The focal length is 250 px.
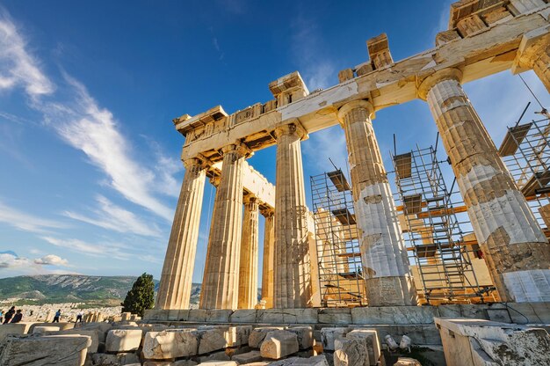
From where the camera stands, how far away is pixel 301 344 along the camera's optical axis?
520 centimetres

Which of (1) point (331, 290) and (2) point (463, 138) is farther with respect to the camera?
(1) point (331, 290)

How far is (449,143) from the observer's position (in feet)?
30.1

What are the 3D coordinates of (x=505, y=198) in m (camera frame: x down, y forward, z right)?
(0.47, 7.52, 7.07)

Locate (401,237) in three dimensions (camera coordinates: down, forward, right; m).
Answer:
(1.99, 8.90, 4.60)

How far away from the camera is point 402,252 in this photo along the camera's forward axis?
8.51 meters

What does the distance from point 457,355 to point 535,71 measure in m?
12.2

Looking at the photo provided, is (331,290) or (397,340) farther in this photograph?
(331,290)

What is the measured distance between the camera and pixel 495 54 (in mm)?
10195

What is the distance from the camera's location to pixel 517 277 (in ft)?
21.9

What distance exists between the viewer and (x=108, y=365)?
424 centimetres

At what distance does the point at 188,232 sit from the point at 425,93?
45.3 ft

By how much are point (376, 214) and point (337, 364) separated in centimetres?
681

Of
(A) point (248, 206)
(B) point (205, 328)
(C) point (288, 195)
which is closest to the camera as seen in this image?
(B) point (205, 328)

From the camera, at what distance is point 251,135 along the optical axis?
579 inches

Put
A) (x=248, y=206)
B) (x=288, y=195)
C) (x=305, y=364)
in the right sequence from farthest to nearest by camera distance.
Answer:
(x=248, y=206) → (x=288, y=195) → (x=305, y=364)

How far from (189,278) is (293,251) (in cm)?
661

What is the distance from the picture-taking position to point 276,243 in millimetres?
10461

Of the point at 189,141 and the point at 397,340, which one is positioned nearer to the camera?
the point at 397,340

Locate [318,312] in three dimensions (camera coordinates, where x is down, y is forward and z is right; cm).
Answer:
(446, 845, 150)

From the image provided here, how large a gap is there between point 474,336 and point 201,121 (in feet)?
55.8

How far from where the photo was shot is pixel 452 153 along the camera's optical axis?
8.95 meters

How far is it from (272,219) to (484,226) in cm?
1506
